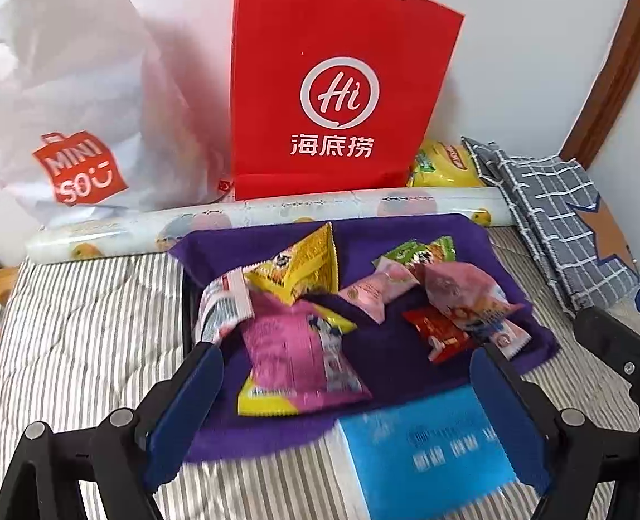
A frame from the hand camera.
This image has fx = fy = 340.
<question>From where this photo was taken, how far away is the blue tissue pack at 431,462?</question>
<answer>18.4 centimeters</answer>
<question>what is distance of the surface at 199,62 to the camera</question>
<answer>35.2 centimeters</answer>
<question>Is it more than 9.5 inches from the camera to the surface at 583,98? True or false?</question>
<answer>True</answer>
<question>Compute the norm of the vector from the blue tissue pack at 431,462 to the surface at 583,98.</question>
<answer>71.9 centimeters</answer>
